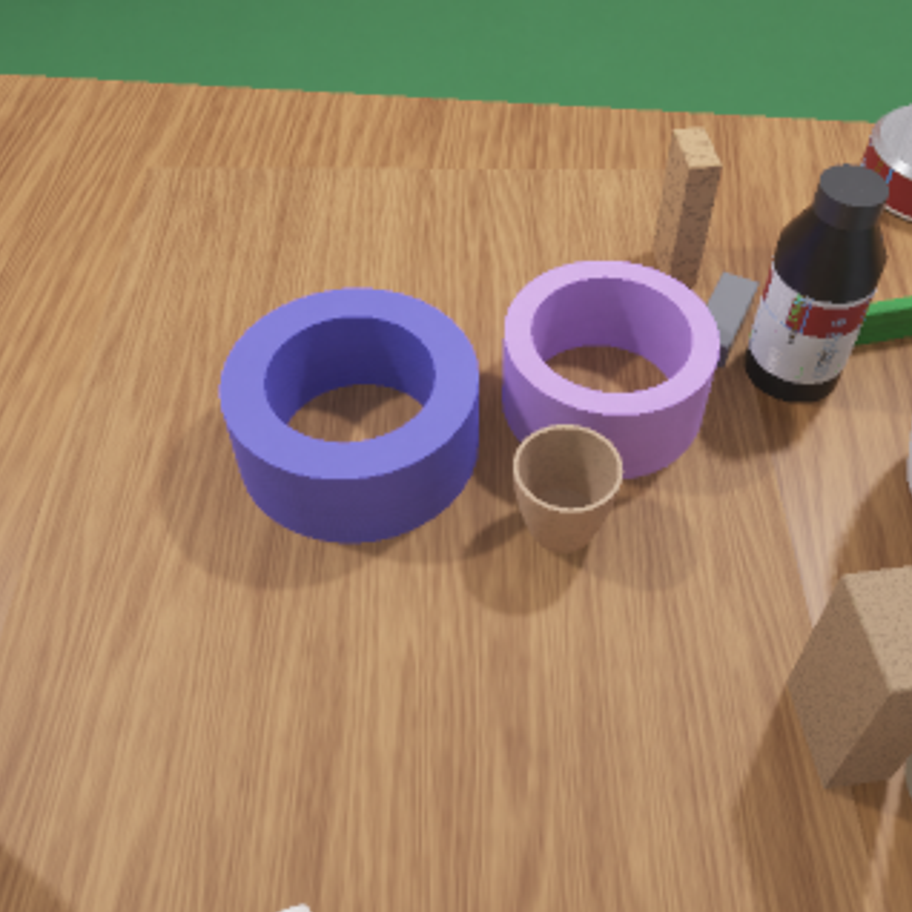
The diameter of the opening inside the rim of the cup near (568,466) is 4.3 cm.
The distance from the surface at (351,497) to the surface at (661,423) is 14.1 cm.
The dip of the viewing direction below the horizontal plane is 52 degrees.
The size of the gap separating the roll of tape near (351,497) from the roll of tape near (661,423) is 1.5 cm.
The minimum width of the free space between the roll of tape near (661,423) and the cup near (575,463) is 0.7 cm.
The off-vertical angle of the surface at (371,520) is 0 degrees.
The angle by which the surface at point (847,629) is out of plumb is 1 degree.
